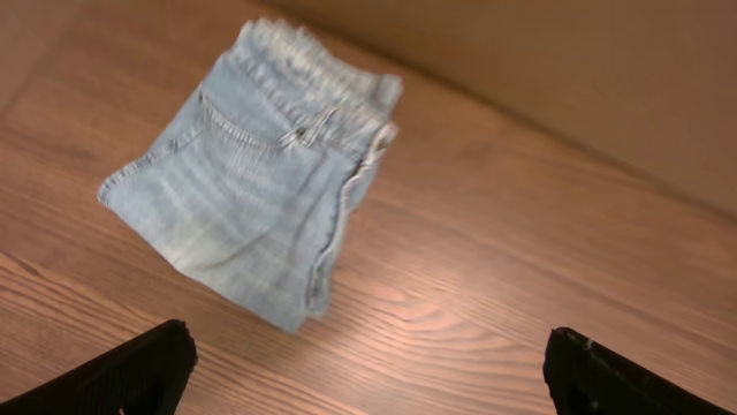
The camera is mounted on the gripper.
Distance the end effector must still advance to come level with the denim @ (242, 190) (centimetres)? 26.1 cm.
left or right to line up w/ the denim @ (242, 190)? Left.
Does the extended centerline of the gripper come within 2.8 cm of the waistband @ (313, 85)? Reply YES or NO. NO.
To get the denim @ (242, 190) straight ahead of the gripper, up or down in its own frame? Down.
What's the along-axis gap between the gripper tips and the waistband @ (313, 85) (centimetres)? 32.1 cm.
